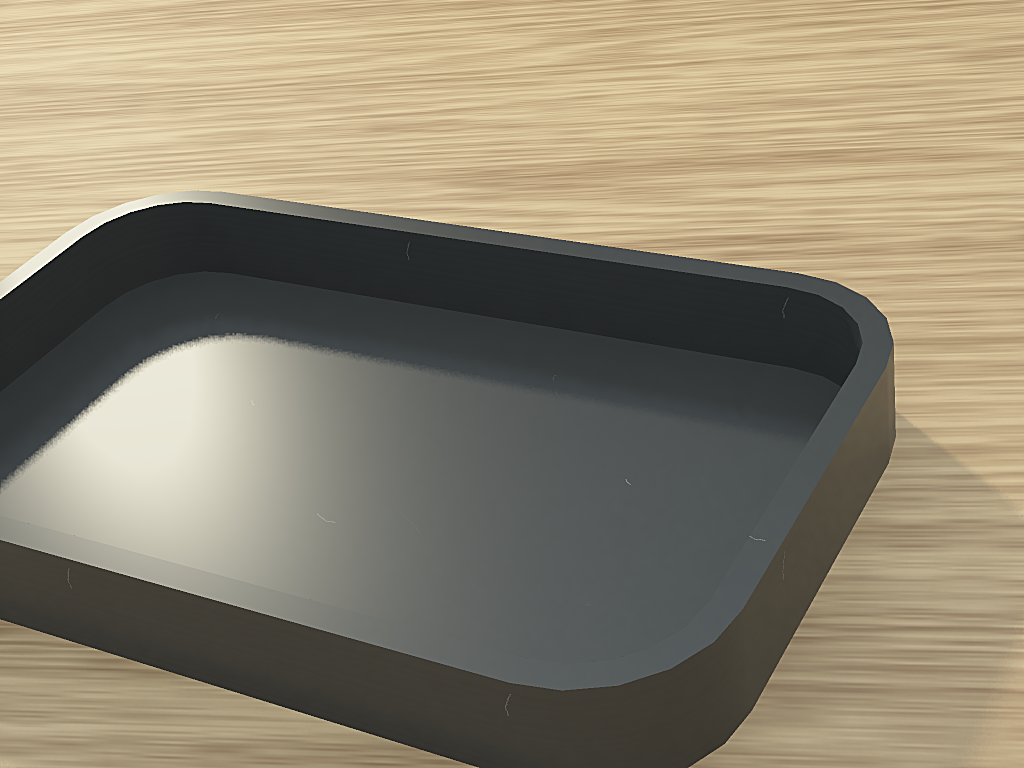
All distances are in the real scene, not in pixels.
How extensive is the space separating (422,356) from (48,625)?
11.7cm

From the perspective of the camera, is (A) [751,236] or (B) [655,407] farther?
(A) [751,236]

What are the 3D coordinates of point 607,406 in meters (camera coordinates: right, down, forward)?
(0.022, 0.005, 0.404)

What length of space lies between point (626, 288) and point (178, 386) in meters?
0.117

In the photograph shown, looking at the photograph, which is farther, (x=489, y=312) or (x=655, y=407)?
(x=489, y=312)

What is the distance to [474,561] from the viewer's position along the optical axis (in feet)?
1.196

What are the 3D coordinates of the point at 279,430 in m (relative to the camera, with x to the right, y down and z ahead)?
(-0.056, 0.011, 0.416)

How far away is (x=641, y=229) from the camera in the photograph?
0.477 m

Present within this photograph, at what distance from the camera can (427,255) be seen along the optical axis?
0.443 m

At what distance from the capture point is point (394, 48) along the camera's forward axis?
60.8cm

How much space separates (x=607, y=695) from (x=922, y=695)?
63 millimetres

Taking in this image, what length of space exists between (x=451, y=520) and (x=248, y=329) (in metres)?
0.107

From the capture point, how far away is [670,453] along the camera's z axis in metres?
0.386

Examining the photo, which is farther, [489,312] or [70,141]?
[70,141]

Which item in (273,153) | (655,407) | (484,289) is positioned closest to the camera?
(655,407)

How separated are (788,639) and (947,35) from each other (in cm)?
28.4

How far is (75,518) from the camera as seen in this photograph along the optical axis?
39.8 cm

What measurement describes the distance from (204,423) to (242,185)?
0.134 m

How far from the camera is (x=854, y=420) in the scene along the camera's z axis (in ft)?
1.145

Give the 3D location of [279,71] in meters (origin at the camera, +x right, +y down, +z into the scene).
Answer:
(-0.082, -0.110, 0.606)

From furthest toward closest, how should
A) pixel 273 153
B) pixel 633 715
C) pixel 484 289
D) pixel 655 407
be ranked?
1. pixel 273 153
2. pixel 484 289
3. pixel 655 407
4. pixel 633 715

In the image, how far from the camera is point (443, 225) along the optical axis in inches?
17.40

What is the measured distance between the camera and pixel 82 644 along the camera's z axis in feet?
1.197
